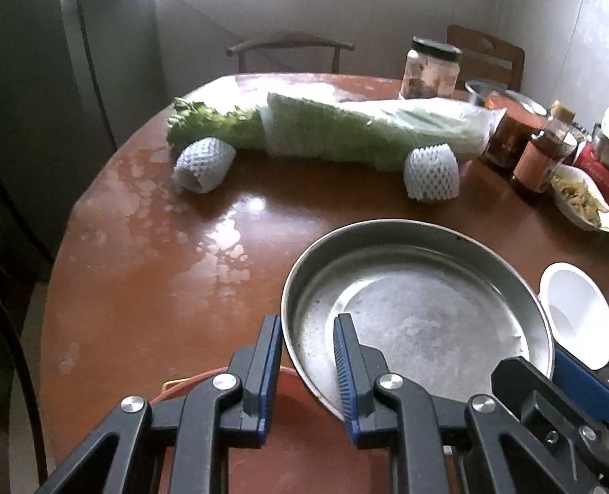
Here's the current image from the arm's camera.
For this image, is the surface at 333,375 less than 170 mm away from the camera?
yes
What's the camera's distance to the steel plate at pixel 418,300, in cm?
About 15.8 cm from the camera.
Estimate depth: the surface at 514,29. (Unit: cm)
That's 87.1 cm.
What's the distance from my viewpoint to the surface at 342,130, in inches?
About 12.3 in.
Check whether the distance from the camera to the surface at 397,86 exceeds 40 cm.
yes
